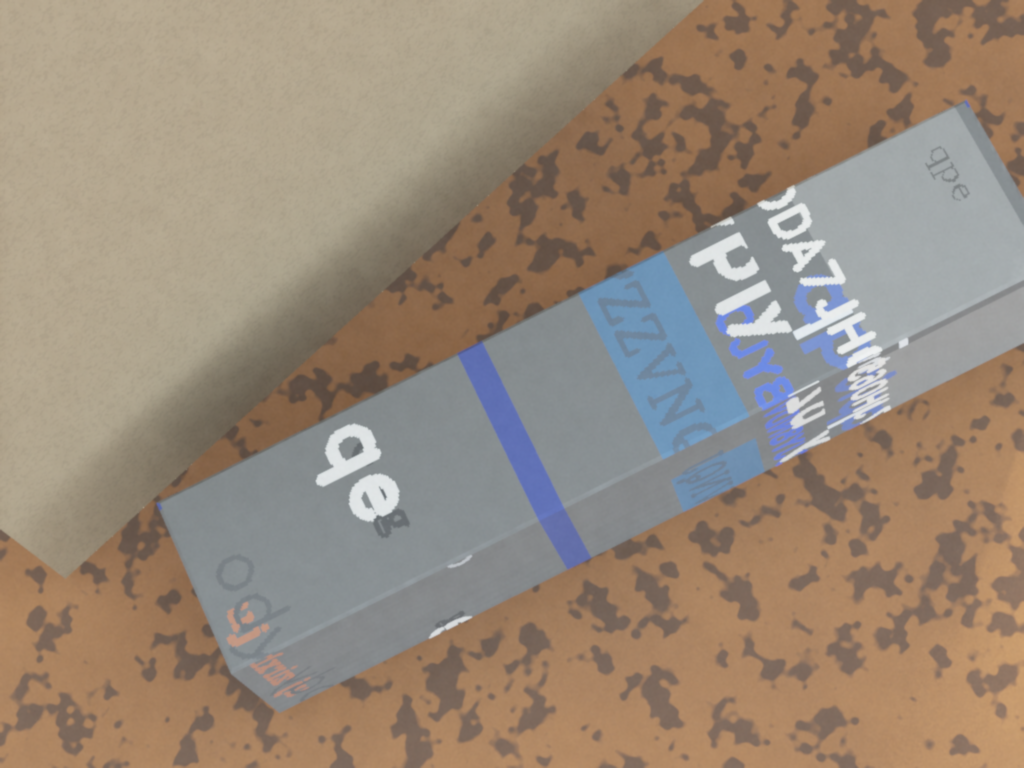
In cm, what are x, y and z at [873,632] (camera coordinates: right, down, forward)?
(7.8, 5.3, 61.2)

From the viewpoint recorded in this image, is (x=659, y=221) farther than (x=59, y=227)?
Yes

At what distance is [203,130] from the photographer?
0.539 m

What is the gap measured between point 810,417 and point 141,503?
153 millimetres

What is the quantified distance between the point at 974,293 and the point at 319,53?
0.472 feet

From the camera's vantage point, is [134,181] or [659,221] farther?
[659,221]

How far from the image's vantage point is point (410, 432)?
59.5cm

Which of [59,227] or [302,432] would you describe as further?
[302,432]

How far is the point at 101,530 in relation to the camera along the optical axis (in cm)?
63.9

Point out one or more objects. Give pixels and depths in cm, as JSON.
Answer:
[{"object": "box", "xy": [608, 411], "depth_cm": 59.0}]

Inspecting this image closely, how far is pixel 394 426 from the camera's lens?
0.596 metres

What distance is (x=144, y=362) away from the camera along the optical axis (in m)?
0.593

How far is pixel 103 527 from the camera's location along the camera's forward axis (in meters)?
0.639

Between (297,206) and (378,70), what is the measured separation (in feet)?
0.120

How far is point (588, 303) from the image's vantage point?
598 mm

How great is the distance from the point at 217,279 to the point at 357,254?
0.159 ft

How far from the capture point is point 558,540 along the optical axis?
604mm

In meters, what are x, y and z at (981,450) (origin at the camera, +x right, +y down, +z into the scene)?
(0.102, 0.014, 0.620)
